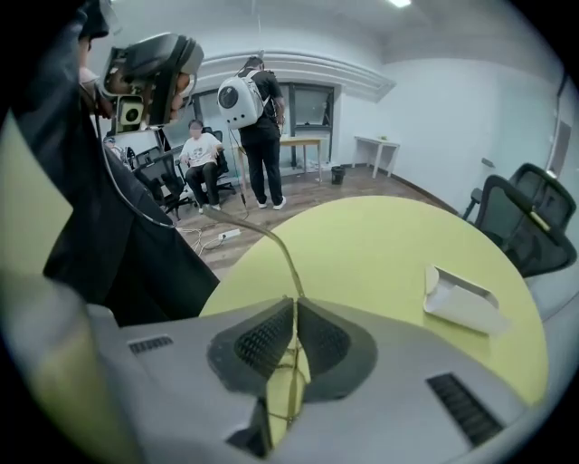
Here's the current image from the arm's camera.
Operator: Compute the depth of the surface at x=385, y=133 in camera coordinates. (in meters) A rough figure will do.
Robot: Around 2.2 m.
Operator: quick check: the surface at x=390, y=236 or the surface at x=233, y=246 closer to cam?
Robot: I'd say the surface at x=390, y=236.
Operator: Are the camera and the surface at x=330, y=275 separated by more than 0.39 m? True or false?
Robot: False
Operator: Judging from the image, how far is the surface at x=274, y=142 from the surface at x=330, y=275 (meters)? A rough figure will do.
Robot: Looks like 1.4 m.
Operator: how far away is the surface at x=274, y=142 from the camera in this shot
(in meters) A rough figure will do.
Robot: Depth: 1.2 m.
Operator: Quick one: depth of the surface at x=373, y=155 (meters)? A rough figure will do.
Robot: The surface at x=373, y=155 sits about 2.8 m away.
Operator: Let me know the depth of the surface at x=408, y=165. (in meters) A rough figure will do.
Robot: 2.1 m.
